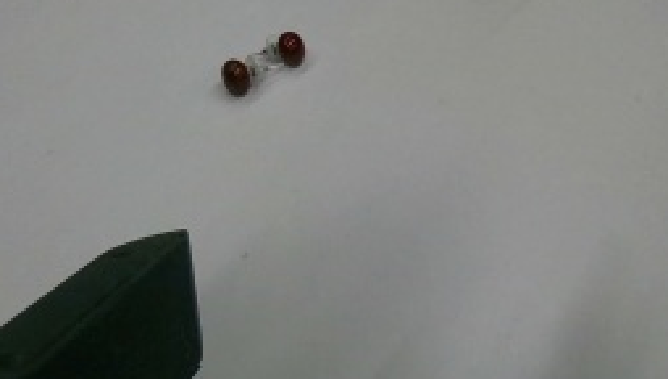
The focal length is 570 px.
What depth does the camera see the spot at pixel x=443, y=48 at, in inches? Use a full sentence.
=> The depth at the spot at pixel x=443, y=48 is 8.2 in.
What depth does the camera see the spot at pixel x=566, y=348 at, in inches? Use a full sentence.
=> The depth at the spot at pixel x=566, y=348 is 5.2 in.
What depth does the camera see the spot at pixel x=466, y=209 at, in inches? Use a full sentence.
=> The depth at the spot at pixel x=466, y=209 is 6.4 in.
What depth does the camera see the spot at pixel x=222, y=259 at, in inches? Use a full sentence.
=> The depth at the spot at pixel x=222, y=259 is 6.3 in.
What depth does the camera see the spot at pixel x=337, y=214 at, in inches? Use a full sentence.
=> The depth at the spot at pixel x=337, y=214 is 6.5 in.
